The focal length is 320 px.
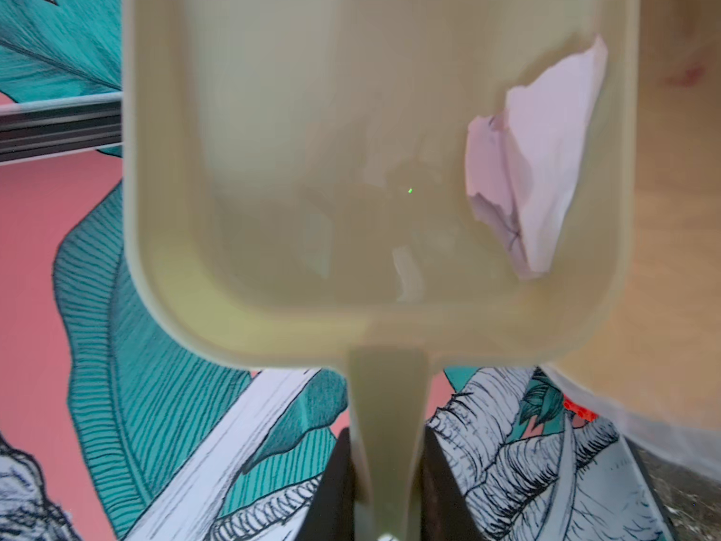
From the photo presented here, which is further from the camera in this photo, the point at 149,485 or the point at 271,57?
the point at 149,485

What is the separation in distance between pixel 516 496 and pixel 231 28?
1.587 feet

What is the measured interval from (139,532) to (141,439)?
0.071m

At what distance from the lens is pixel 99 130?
390 millimetres

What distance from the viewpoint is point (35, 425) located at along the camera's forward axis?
1.040 feet

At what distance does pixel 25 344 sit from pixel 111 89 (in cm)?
26.2

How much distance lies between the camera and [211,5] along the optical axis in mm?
83

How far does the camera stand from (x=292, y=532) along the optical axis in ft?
1.079

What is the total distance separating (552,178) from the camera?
88mm

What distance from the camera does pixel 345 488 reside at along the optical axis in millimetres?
73

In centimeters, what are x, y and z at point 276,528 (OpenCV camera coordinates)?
(-8.0, 23.6, 32.8)

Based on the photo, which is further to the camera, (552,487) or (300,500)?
(552,487)

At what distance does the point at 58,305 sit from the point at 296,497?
0.977 feet

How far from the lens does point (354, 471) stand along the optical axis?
0.081 meters

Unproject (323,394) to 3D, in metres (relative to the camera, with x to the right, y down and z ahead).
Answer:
(-0.040, 0.130, 0.367)

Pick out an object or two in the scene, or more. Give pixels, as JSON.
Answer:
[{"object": "dustpan", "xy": [310, 183]}]

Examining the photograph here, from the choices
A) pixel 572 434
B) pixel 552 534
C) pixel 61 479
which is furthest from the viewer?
pixel 572 434

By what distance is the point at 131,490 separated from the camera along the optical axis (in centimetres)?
31.6
